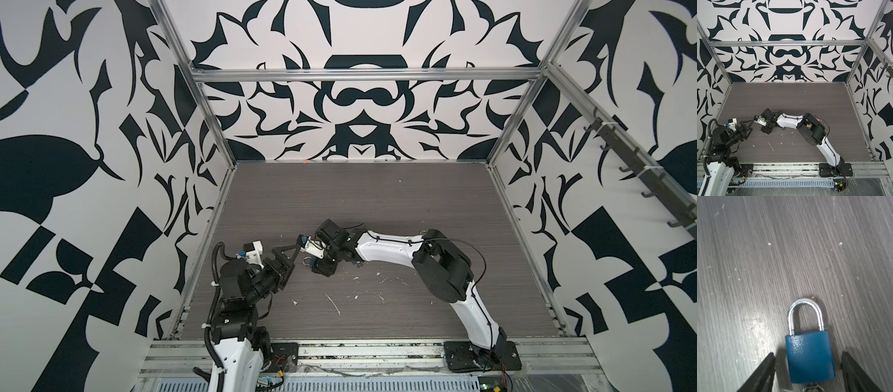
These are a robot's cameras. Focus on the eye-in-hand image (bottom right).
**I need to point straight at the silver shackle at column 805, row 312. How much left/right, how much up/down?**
0cm left, then 3cm up.

